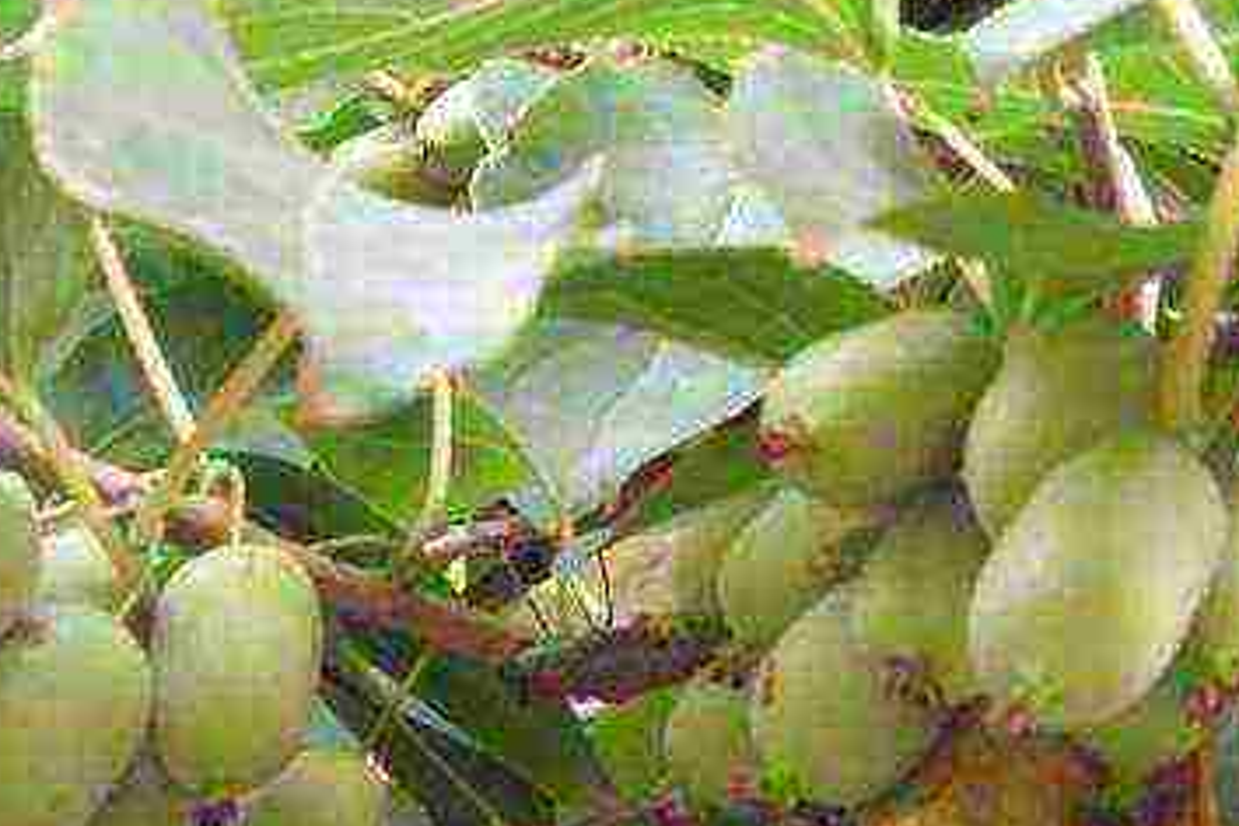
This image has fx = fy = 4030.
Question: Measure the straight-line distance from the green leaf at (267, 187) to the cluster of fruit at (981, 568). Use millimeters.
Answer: approx. 77 mm

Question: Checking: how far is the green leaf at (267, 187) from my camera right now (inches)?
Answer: approx. 11.9 in

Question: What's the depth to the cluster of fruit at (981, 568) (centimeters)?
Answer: approx. 34.4 cm

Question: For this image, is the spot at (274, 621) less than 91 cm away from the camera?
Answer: yes

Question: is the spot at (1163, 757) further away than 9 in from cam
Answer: yes

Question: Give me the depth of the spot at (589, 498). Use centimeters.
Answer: approx. 42.2 cm

